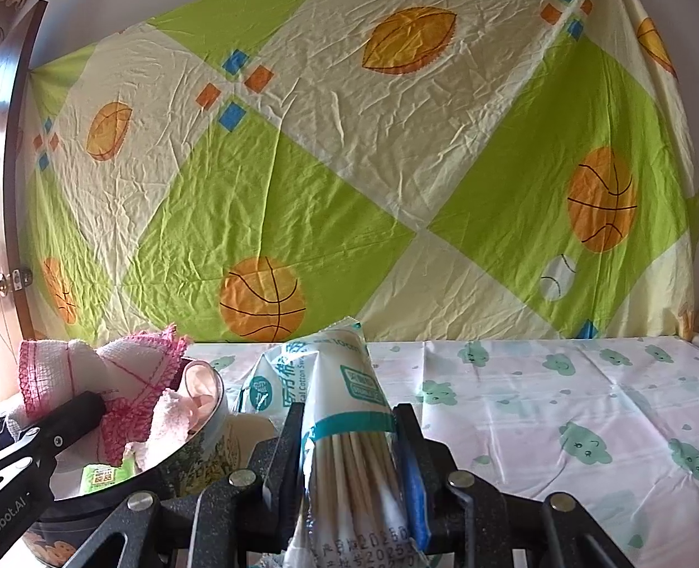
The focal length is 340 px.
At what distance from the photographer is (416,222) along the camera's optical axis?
463mm

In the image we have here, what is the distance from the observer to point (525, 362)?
402 millimetres

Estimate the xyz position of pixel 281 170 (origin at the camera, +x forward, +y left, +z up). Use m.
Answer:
(0.470, 0.097, 0.165)

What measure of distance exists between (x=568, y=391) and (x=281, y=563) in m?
0.361

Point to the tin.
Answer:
[200, 443]

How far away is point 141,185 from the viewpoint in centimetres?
51.2

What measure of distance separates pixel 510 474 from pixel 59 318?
986 millimetres

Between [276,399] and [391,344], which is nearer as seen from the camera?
[276,399]

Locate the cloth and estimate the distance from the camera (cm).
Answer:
(122, 370), 15.2 cm

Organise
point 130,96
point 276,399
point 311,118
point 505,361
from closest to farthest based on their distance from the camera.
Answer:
point 276,399 → point 505,361 → point 311,118 → point 130,96

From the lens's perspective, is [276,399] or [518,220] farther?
[518,220]

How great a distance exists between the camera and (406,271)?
0.491 meters

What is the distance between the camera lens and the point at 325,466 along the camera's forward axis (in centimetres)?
8.0

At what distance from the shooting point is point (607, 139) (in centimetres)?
37.9

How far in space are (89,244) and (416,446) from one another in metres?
0.743

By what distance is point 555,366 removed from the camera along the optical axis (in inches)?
14.67

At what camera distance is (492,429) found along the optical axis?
0.888 feet

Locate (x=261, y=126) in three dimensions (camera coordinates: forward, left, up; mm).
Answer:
(460, 129, 237)

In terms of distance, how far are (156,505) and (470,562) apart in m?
0.073
